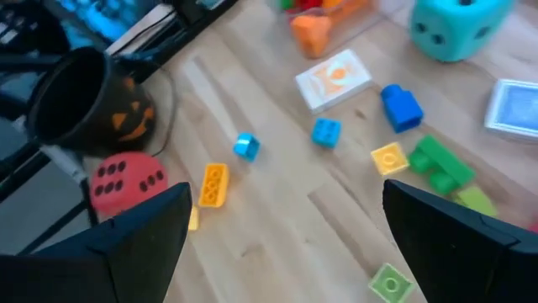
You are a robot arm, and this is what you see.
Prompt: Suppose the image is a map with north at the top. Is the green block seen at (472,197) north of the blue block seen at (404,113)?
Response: no

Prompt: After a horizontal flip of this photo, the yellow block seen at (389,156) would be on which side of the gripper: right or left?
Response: left

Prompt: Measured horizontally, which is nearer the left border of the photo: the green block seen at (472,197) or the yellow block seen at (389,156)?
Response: the yellow block

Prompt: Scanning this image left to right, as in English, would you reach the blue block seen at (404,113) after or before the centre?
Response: after

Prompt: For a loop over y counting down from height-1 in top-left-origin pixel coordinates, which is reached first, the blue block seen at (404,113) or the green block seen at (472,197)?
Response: the green block

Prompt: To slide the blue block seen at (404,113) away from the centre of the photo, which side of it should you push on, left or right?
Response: left

